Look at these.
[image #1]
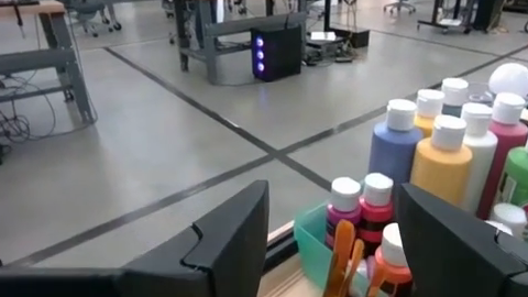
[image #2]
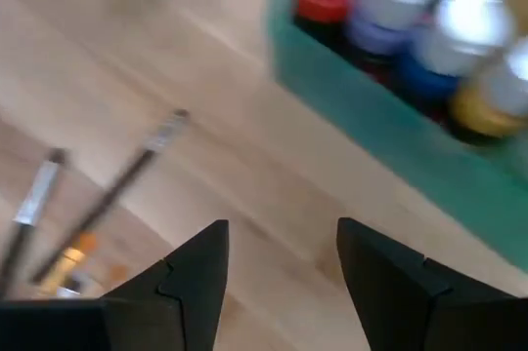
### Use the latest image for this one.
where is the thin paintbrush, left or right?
left

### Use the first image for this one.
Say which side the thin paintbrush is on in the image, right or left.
right

